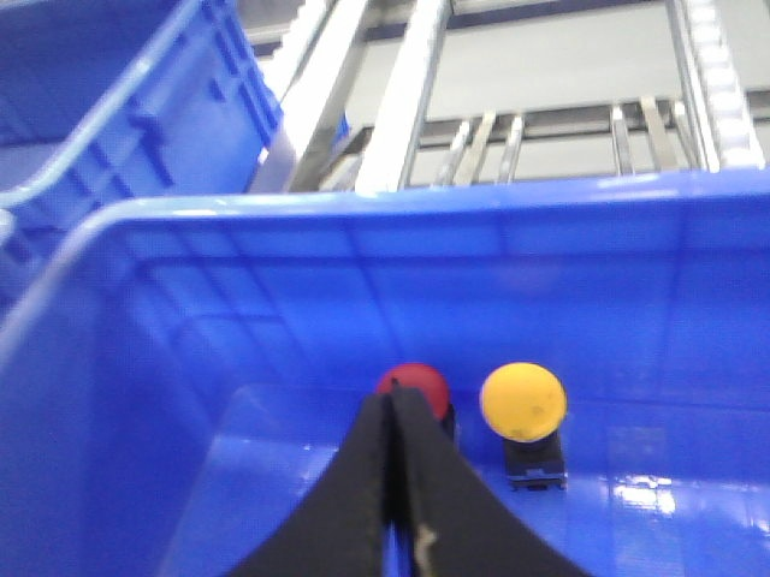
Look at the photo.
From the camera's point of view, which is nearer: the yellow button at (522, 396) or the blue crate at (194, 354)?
The closer one is the yellow button.

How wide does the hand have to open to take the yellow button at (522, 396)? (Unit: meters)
It measures about 0.039 meters.

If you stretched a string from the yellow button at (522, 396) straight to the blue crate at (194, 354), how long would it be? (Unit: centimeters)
It comes to 20.5 centimeters.

